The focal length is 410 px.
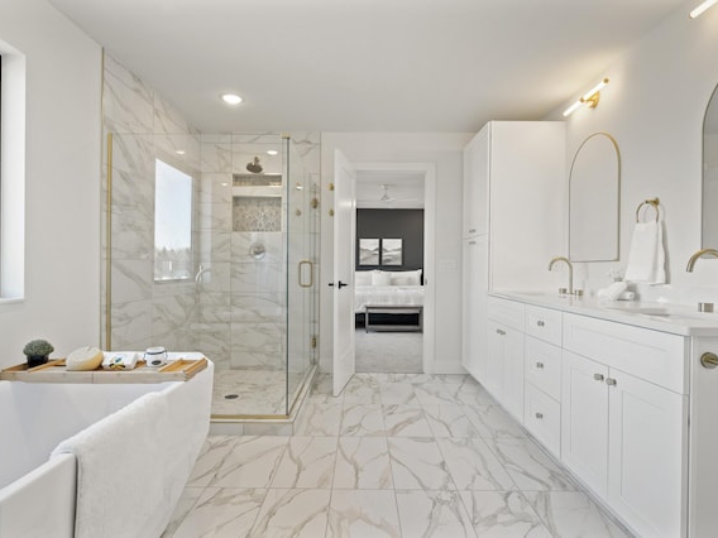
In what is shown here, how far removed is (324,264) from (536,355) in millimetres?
2250

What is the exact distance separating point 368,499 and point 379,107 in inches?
111

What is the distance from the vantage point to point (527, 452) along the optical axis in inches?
92.8

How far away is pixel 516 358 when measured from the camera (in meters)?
2.59

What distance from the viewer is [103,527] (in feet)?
3.58

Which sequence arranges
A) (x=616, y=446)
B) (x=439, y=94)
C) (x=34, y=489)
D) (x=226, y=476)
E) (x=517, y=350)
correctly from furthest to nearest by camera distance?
(x=439, y=94), (x=517, y=350), (x=226, y=476), (x=616, y=446), (x=34, y=489)

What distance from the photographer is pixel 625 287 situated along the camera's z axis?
7.47 ft

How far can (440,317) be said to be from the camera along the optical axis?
4005mm

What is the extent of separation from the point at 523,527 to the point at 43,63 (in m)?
3.09

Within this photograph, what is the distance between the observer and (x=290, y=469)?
2138mm

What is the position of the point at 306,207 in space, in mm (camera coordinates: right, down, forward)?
(-464, -540, 3571)

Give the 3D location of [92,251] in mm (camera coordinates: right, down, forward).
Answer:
(-1582, -101, 2398)

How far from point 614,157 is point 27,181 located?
326 centimetres

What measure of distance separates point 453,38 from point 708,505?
236cm

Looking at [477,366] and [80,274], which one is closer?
[80,274]

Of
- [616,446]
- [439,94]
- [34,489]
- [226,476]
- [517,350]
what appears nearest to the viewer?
[34,489]

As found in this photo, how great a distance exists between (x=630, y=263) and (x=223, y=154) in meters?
3.09

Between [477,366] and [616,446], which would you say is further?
[477,366]

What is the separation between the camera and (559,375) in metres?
2.05

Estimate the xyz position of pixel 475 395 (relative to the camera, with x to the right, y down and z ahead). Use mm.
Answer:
(972, 1058, 3379)

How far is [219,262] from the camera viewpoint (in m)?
3.36

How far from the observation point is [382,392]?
3.45 m
